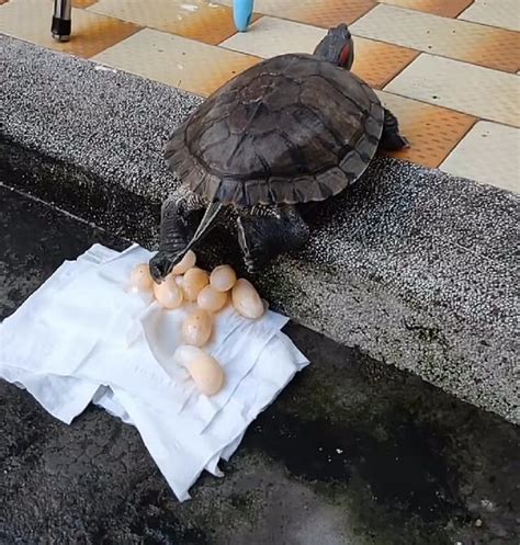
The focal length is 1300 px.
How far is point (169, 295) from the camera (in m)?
1.178
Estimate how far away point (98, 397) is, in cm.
113.5
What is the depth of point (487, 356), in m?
1.108
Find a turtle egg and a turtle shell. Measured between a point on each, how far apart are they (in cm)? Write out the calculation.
Turtle egg: at (201, 368), depth ≈ 112.5 cm
Turtle shell: at (279, 134), depth ≈ 113.2 cm
Difference across the image ≈ 21.5 cm
Depth difference = 113.2 − 112.5 = 0.7 cm
Straight-line distance = √(difference across the image² + depth difference²) = √(21.5² + 0.7²) = 21.5 cm
